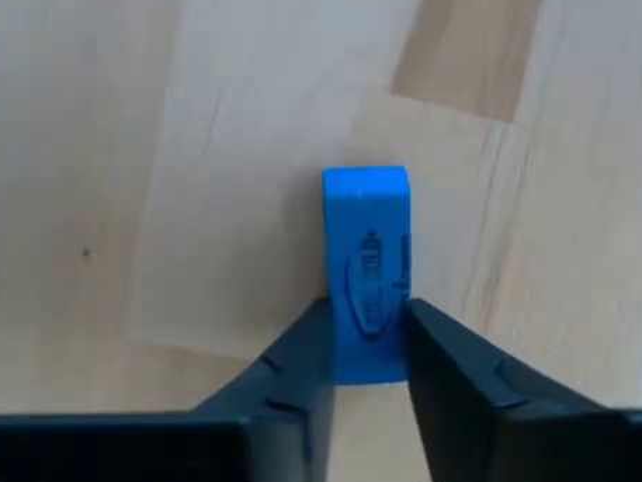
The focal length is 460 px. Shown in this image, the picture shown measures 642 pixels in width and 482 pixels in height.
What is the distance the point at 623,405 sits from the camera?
4.50 inches

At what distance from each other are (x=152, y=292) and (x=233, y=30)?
6.2 centimetres

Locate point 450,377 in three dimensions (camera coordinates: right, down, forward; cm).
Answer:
(2.1, 2.2, 7.3)

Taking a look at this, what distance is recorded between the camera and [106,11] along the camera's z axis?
0.100 meters

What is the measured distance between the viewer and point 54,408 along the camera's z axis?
0.107 m

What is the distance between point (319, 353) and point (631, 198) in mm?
89

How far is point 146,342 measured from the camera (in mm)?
106

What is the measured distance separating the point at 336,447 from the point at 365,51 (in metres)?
0.094

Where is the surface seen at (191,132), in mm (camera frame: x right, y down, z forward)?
(-29, -24, 103)

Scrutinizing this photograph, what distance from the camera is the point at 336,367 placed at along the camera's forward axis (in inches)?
3.82

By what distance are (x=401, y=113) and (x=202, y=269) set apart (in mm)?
58

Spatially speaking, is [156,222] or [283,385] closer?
[283,385]

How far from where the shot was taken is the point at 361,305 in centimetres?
9.6

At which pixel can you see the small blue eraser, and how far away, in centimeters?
(367, 267), 9.6 centimeters

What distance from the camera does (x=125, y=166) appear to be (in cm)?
10.3

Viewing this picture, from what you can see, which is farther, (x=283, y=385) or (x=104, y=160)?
(x=104, y=160)

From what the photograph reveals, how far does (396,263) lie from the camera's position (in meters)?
0.096
